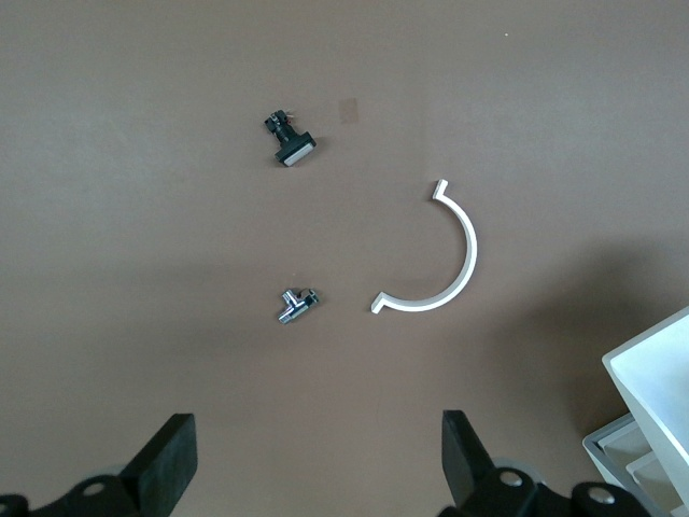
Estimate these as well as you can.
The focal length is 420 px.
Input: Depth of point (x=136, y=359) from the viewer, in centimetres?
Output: 58.8cm.
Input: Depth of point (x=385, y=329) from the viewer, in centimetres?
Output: 57.6cm.
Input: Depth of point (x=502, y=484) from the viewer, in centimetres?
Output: 10.2cm.
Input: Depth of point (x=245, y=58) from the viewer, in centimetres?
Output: 51.9cm.
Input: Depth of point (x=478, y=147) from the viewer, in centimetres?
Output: 53.4cm.
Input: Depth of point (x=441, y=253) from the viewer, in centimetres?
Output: 55.7cm.
